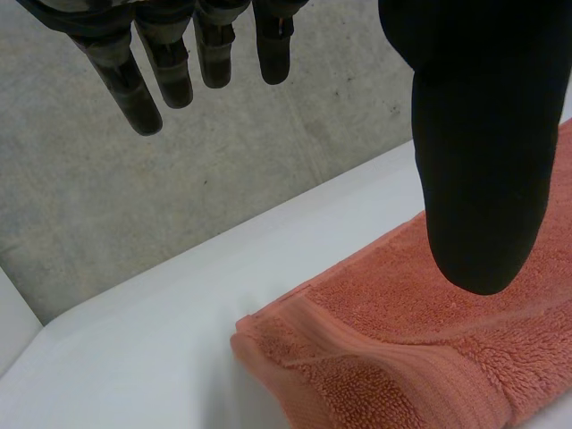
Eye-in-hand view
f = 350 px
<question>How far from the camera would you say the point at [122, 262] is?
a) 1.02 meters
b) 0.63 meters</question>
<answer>b</answer>
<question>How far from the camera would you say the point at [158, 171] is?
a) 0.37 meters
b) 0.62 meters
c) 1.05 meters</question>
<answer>b</answer>
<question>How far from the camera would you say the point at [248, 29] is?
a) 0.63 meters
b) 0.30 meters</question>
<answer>a</answer>
